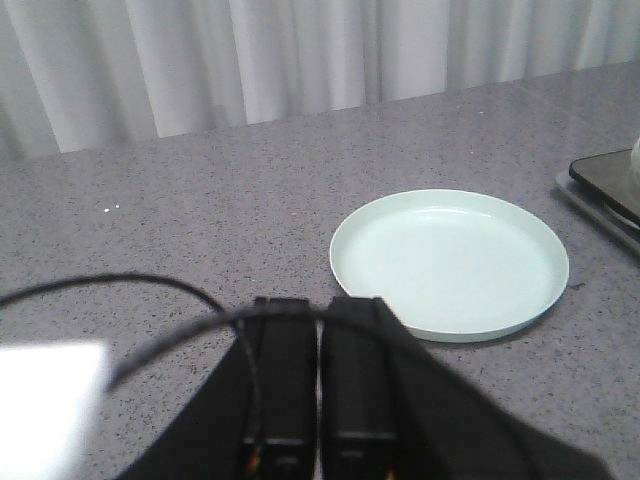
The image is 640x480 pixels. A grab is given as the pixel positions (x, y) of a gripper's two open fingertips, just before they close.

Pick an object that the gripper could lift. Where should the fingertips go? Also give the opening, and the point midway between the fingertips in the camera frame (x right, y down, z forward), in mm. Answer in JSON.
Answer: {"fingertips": [[139, 344], [144, 384]], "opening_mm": 39, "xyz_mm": [-125, 102, 344]}

